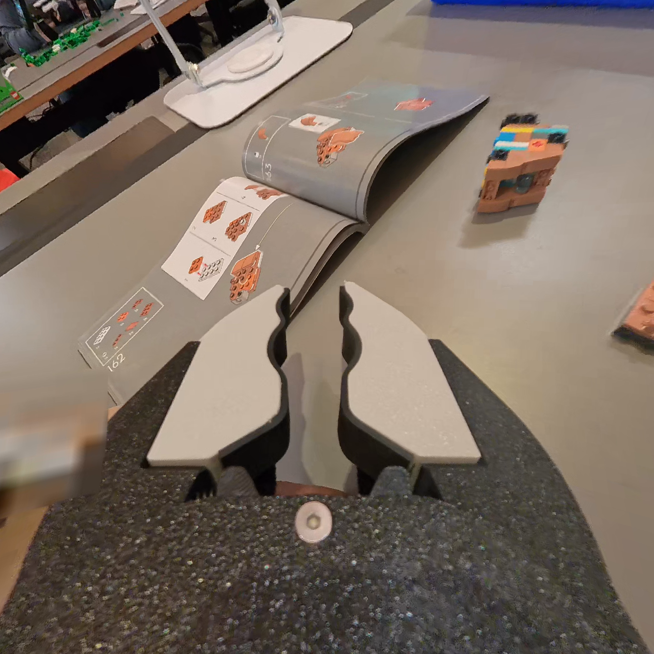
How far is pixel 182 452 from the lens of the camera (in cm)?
6.5

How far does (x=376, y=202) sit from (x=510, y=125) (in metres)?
0.088

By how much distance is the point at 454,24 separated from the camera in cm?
31.1

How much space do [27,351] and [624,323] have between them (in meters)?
0.376

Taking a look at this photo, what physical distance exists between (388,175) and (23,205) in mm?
431

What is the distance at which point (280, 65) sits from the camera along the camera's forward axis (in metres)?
0.353

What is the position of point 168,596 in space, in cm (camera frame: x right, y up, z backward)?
(-2.2, -3.6, -4.4)

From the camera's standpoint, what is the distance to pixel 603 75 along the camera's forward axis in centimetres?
22.7

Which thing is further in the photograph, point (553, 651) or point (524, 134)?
point (524, 134)

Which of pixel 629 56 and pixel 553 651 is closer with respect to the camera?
pixel 553 651

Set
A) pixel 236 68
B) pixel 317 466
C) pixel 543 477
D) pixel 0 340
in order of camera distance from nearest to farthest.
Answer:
pixel 543 477, pixel 317 466, pixel 0 340, pixel 236 68

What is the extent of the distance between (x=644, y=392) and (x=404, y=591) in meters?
0.153

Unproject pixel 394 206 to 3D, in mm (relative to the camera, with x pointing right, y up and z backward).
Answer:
(46, 87, -216)

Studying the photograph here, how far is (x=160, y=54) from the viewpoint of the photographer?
1.312 m

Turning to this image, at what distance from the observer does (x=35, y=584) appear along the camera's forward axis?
0.047m

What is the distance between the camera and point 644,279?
0.157m

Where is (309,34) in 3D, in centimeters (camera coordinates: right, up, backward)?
(-2.4, 38.0, -37.5)

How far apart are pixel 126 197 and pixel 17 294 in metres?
0.133

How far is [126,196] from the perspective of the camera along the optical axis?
30.5 centimetres

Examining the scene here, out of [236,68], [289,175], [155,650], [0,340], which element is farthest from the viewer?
[236,68]

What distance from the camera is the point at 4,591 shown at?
155 mm

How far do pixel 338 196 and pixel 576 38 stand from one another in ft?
0.851

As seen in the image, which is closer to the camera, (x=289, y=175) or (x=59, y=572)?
(x=59, y=572)
